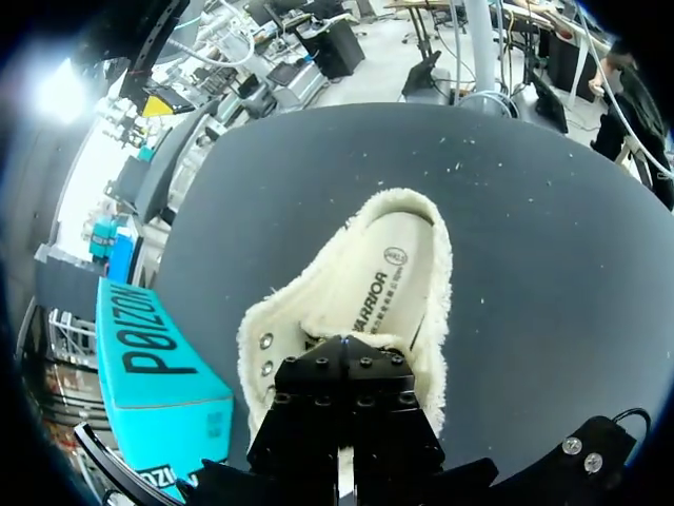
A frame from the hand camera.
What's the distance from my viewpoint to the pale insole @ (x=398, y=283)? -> The camera is 140 mm from the pale insole @ (x=398, y=283).
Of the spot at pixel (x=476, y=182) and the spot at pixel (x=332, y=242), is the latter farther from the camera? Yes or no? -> No
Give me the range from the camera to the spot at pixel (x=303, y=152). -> The camera is 267 mm from the spot at pixel (x=303, y=152).
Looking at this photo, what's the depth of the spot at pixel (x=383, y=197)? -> Approximately 143 mm.
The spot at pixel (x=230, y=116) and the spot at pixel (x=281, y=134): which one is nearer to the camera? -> Going with the spot at pixel (x=281, y=134).
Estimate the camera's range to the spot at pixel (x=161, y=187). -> Maybe 742 mm.
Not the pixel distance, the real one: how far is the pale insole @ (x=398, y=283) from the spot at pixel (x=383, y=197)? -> Roughly 57 mm.
